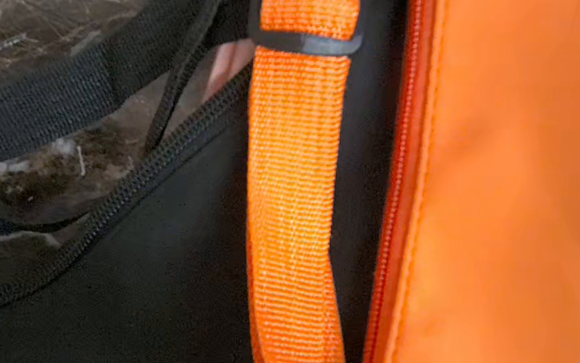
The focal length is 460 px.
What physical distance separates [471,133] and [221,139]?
0.067 metres

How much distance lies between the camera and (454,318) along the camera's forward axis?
11.7 centimetres

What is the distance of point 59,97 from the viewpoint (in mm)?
164

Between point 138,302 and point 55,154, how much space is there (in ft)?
0.295

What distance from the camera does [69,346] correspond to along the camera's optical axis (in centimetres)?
11.9

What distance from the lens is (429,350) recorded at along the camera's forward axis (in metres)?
0.115

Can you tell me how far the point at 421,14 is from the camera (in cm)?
14.1

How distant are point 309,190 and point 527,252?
0.055 m

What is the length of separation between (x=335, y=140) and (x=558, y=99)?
0.178 ft

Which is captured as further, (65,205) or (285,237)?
(65,205)

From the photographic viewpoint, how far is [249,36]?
0.453ft

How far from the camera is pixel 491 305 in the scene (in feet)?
0.384

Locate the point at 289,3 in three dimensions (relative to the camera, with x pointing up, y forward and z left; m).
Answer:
(0.044, 0.134, 0.001)

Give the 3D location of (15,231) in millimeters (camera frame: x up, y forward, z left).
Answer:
(-18, 166, 107)

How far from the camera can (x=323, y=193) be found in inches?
5.18

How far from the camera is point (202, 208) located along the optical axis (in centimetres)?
13.2

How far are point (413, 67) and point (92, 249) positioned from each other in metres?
0.105

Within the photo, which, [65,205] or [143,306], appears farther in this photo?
[65,205]

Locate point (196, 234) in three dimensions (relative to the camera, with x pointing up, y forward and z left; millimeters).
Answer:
(-15, 130, 28)
